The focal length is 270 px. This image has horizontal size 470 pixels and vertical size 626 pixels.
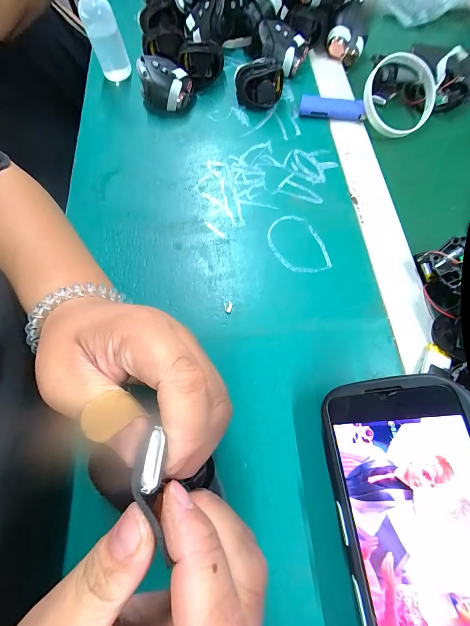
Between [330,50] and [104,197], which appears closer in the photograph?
[104,197]

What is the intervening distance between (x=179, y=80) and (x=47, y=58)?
423 mm

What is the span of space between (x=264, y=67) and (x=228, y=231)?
0.631 ft

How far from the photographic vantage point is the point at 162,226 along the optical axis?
10.77 inches

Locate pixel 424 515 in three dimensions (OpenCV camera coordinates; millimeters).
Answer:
(104, 111, 147)

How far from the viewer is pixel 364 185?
0.926 ft

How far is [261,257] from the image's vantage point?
0.257 meters

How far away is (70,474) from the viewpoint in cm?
16.4

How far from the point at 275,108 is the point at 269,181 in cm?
11.4

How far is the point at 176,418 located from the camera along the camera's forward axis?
93 millimetres

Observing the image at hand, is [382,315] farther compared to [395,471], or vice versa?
[382,315]

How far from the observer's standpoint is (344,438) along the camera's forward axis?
6.97 inches

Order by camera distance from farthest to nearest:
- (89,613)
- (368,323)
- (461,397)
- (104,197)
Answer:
(104,197), (368,323), (461,397), (89,613)

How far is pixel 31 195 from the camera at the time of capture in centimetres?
23.2

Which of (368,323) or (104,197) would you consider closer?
(368,323)

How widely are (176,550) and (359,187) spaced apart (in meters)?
0.324

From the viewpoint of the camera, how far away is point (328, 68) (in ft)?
1.201

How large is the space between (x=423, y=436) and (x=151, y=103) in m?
0.433

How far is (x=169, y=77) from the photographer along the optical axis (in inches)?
12.23

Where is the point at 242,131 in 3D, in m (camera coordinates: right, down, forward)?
(0.009, -0.214, 0.316)

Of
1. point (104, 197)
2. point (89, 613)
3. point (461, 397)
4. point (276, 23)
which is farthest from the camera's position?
point (276, 23)

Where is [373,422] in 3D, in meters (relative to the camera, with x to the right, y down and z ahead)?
(0.088, 0.070, 0.170)

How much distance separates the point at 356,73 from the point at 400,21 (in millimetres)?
121
